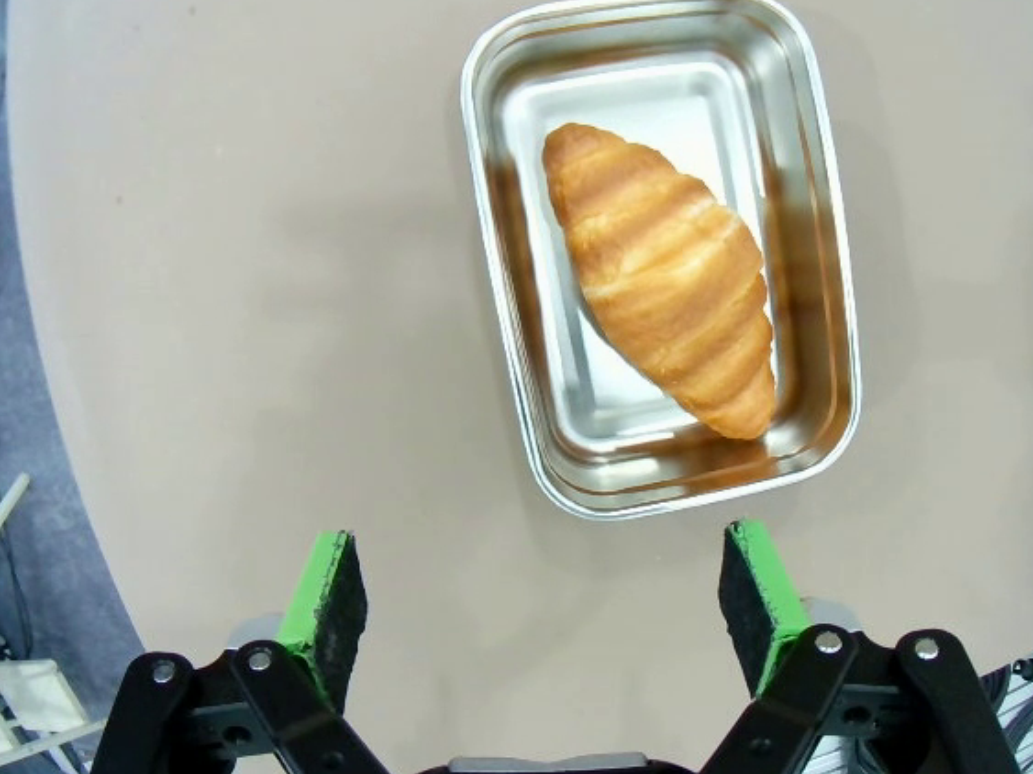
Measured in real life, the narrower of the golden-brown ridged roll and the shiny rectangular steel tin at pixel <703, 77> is the golden-brown ridged roll.
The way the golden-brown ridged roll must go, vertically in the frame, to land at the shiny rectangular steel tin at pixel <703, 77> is up.
